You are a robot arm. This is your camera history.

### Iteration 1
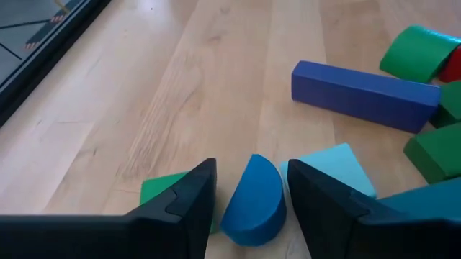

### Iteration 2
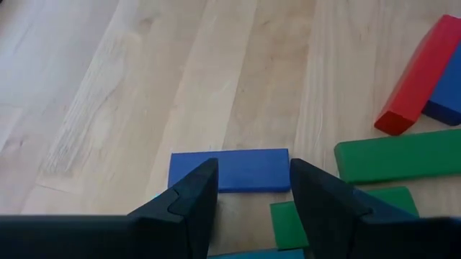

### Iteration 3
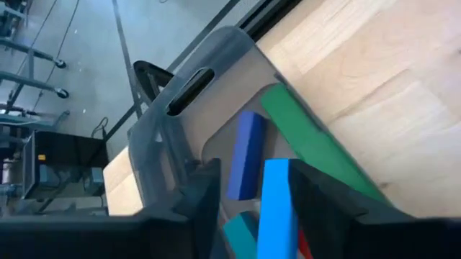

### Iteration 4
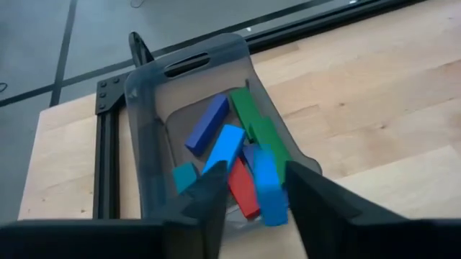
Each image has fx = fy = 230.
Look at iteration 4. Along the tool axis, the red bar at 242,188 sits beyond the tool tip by 10.0 centimetres.
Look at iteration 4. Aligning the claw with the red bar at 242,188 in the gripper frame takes 0.1 centimetres to the left and 7.5 centimetres down.
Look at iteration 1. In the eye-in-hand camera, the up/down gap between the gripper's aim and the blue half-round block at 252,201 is 0.7 centimetres down.
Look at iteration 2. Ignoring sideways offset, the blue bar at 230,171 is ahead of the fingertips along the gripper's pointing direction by 2.9 centimetres.
